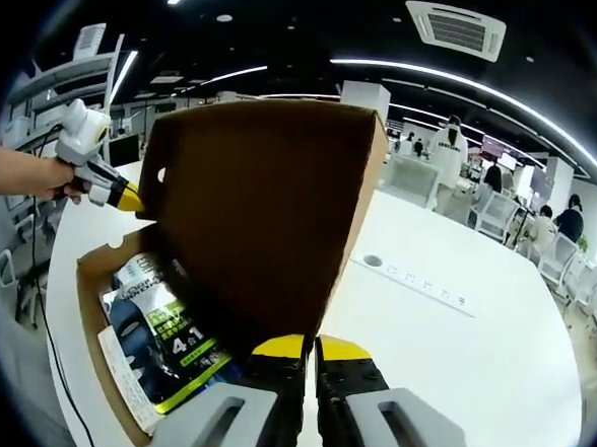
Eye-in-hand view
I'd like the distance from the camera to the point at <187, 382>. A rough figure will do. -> 5 in.
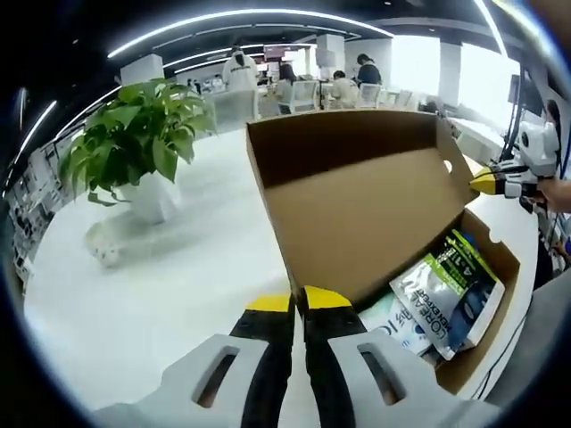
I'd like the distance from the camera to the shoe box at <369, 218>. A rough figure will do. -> 7 in.
